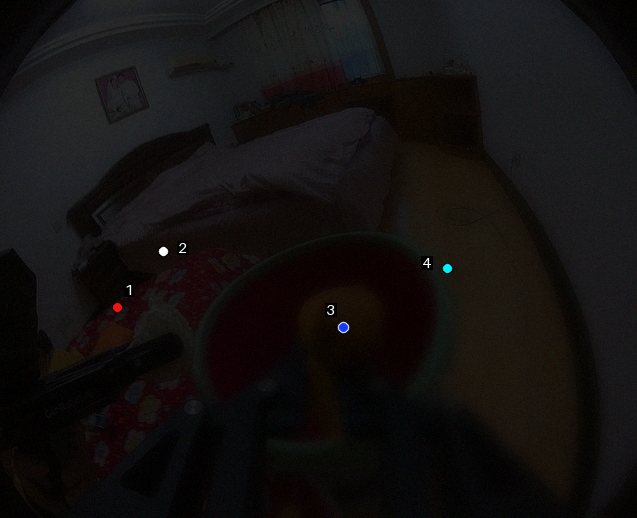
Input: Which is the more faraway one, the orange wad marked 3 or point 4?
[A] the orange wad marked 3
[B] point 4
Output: [B]
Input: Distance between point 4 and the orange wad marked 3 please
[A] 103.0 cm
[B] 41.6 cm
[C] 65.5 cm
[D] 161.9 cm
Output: [A]
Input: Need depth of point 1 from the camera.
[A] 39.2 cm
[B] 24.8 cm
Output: [A]
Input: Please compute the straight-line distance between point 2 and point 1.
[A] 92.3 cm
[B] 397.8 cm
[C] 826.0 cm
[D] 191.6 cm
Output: [A]
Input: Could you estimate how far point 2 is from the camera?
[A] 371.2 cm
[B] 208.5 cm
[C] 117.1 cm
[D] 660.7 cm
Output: [C]
